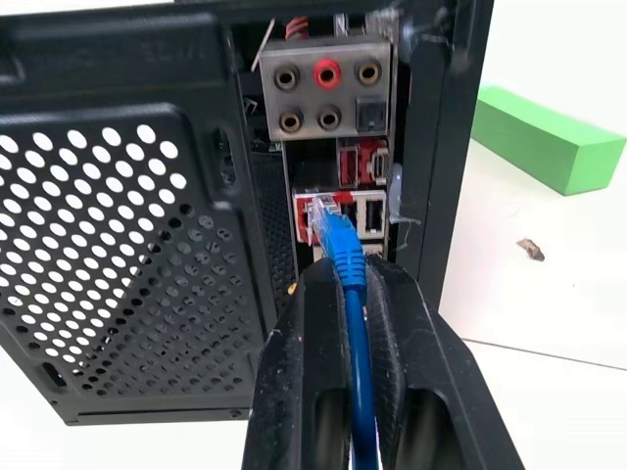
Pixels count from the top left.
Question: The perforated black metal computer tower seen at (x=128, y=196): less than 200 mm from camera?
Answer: yes

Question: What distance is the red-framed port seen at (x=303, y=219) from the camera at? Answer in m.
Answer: It's roughly 0.135 m from the lens.

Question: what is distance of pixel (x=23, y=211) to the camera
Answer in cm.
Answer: Around 12.2 cm.

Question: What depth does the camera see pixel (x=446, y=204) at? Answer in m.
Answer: About 0.128 m from the camera.

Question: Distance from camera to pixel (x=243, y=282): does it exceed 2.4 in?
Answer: yes

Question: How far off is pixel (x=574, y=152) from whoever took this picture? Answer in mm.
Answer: Pixel (x=574, y=152) sits about 329 mm away.

